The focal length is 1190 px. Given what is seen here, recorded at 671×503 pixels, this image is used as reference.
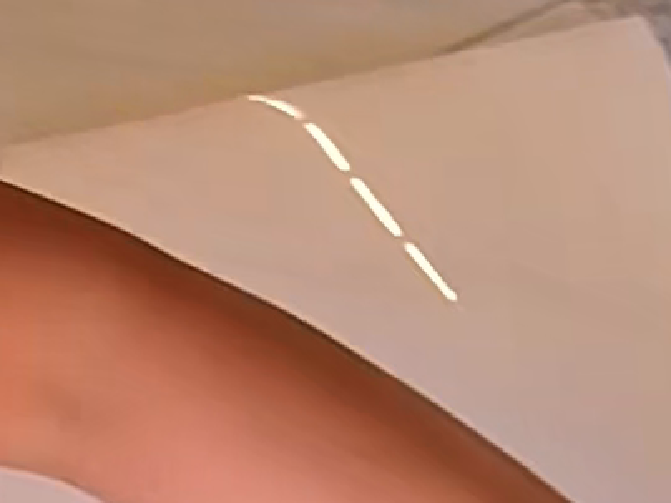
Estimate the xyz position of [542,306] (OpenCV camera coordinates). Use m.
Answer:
(0.083, 0.022, 0.473)

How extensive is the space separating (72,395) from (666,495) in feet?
0.698

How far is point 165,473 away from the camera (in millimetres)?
296

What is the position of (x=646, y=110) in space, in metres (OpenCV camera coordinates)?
(0.142, -0.064, 0.531)

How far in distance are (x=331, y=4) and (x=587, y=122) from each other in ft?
0.598

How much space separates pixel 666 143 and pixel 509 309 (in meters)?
0.113

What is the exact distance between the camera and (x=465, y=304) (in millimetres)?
491

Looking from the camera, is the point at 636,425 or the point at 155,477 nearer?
the point at 155,477

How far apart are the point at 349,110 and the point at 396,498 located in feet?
1.025

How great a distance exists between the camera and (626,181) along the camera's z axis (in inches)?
20.29

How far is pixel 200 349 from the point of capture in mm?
289

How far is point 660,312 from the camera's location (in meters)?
0.445

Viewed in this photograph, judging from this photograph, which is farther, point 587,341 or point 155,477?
point 587,341

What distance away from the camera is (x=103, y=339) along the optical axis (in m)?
0.289

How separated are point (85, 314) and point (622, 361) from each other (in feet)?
0.740

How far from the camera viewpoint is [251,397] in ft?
0.940

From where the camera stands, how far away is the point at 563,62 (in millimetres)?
556

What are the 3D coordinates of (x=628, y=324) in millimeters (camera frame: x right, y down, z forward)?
(113, 28, 449)

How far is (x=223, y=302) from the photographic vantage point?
0.304 meters

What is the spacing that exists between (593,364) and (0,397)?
23.4cm
